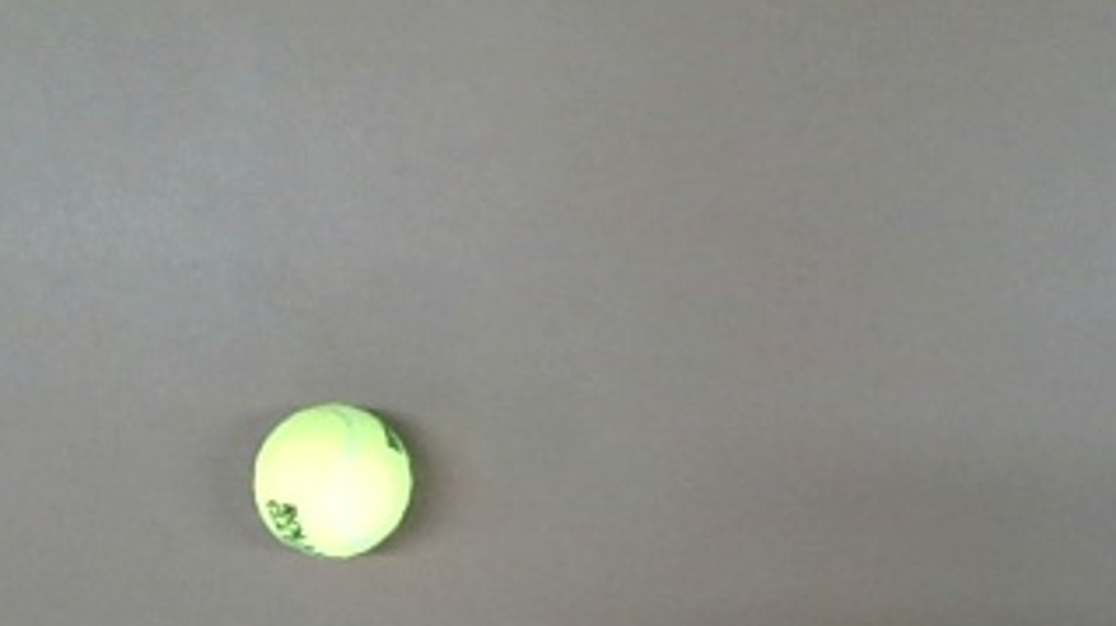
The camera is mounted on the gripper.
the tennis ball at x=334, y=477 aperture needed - 0.066 metres
